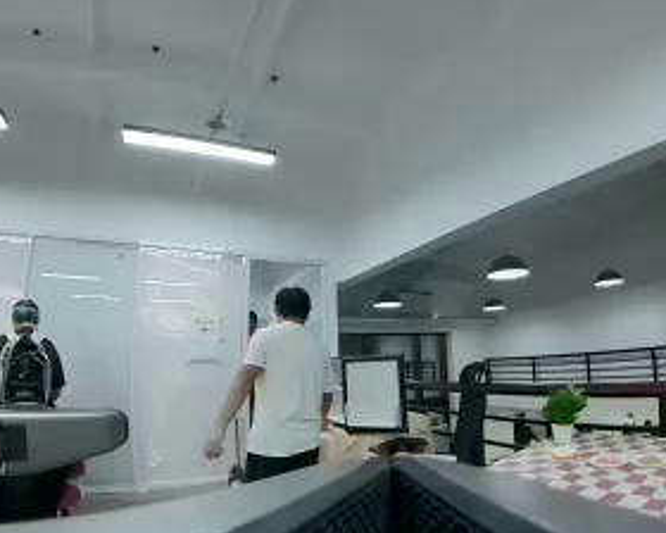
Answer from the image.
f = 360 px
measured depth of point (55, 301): 3.13 meters.
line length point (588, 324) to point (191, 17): 7.88 meters.
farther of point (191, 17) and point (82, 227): Point (82, 227).
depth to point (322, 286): 4.29 meters.
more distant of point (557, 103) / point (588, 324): Point (588, 324).
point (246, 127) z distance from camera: 3.77 meters.
